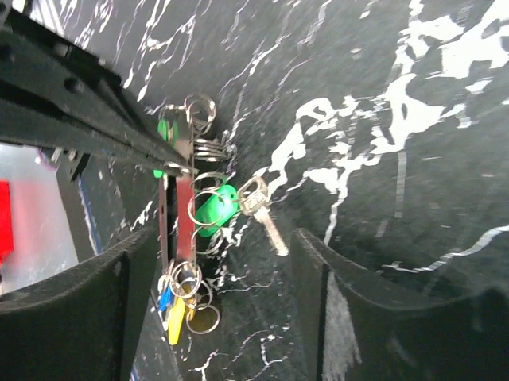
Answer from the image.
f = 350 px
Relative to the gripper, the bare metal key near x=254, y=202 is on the right.
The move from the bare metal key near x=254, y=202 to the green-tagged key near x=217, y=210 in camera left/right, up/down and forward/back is 2.4 centimeters to the left, 0.6 centimeters down and 1.2 centimeters forward.
